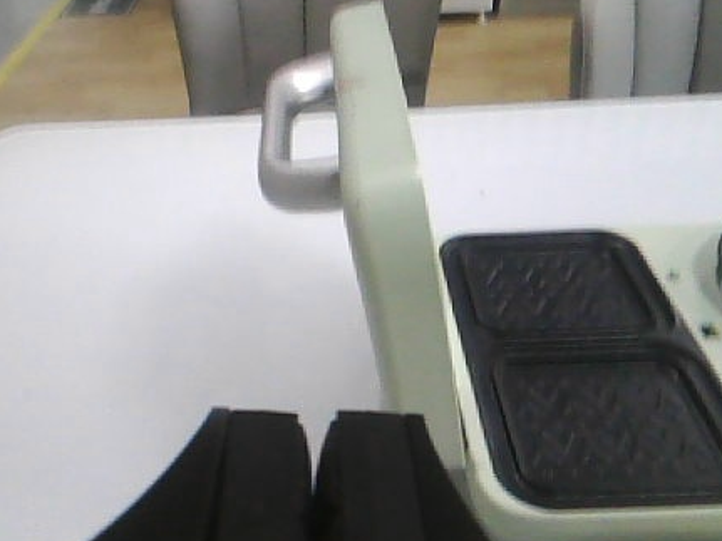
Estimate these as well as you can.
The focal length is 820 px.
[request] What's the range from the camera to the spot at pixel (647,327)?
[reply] Its depth is about 51.4 centimetres.
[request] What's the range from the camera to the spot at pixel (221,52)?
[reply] Its depth is about 151.8 centimetres.
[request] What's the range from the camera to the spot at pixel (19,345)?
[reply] Its depth is about 59.0 centimetres.
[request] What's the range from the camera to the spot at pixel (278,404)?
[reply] Its depth is about 54.3 centimetres.
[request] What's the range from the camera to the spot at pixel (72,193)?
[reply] Its depth is about 76.9 centimetres.
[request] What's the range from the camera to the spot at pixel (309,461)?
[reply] Its depth is about 10.3 centimetres.
